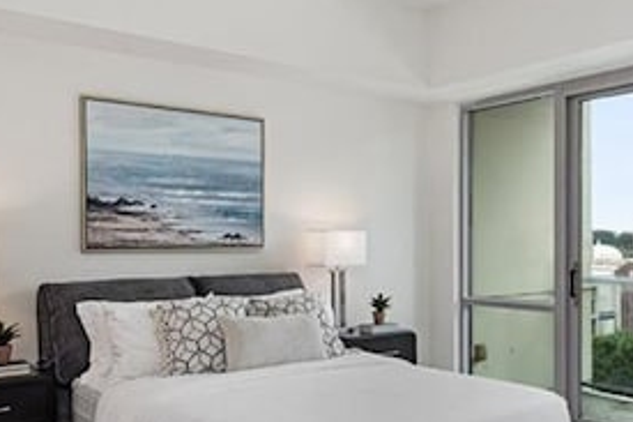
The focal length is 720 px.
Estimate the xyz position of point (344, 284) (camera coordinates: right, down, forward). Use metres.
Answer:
(0.21, 0.53, 5.16)

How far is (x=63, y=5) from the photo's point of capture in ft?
12.2

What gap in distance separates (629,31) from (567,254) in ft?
5.30

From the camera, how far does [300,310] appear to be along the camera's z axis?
401 cm

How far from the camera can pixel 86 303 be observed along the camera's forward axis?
3813mm

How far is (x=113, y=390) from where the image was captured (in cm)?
323

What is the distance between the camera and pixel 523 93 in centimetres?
512

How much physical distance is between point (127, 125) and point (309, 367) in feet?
5.97

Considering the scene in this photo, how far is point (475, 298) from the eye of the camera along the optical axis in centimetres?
545

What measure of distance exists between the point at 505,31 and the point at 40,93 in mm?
2792

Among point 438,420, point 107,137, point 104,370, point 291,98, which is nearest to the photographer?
point 438,420

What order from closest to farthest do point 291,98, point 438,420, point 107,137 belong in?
point 438,420, point 107,137, point 291,98

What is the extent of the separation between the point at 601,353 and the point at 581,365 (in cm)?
17

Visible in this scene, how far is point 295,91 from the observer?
198 inches

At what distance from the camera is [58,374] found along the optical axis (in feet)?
12.1

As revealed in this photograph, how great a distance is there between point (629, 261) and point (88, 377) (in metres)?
3.30

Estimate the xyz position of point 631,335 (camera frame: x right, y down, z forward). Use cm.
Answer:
(206, 81, 452)

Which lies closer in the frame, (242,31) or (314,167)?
(242,31)

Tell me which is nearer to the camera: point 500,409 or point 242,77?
point 500,409

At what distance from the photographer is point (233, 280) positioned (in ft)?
14.6

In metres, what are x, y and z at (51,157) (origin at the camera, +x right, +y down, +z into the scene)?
(-1.43, -0.28, 4.10)

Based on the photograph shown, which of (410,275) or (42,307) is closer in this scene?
(42,307)

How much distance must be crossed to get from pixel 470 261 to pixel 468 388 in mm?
2648
